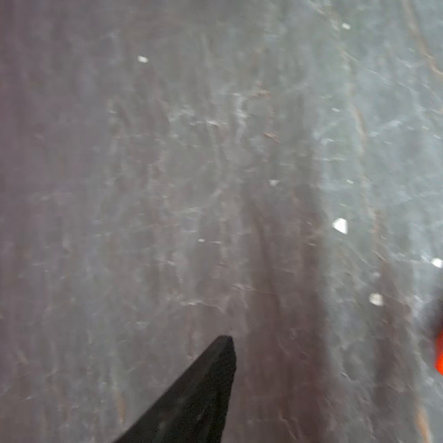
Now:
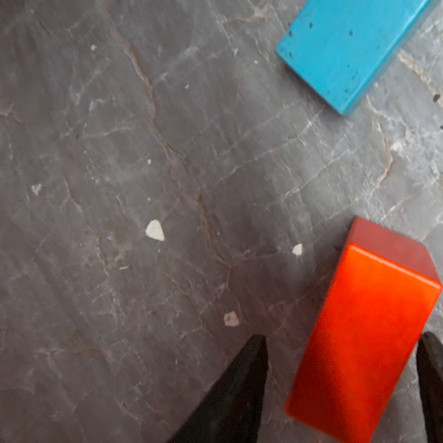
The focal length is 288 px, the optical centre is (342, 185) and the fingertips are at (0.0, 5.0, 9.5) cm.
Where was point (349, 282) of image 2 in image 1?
out of view
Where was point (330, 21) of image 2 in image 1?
out of view
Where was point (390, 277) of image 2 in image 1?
out of view
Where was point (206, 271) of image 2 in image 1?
[368, 261]
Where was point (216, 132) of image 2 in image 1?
[399, 173]
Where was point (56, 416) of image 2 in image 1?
[233, 334]
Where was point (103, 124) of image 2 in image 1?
[327, 153]
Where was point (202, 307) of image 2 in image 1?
[358, 285]
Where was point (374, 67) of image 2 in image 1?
out of view
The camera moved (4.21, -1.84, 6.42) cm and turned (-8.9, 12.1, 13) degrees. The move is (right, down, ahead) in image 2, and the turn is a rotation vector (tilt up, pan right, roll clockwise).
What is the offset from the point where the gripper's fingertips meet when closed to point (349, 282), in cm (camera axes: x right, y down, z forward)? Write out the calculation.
Same point in image 1: out of view, so can't triangulate
Depth by eye ≈ 8.2 cm
Right of the camera ≈ 0.2 cm
Down from the camera ≈ 2.6 cm
Offset = (right, down, depth) − fingertips = (0.2, 2.6, 8.2) − (0.0, 5.0, 9.5) = (0.2, -2.4, -1.3) cm
Would the fingertips close on that exact spot? no
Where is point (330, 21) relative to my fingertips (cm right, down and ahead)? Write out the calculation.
Same point in image 1: out of view, so can't triangulate
Depth by eye ≈ 8.7 cm
Right of the camera ≈ -0.4 cm
Down from the camera ≈ -4.7 cm
Offset = (right, down, depth) − fingertips = (-0.4, -4.7, 8.7) − (0.0, 5.0, 9.5) = (-0.4, -9.7, -0.8) cm
Would the fingertips close on that exact spot? no
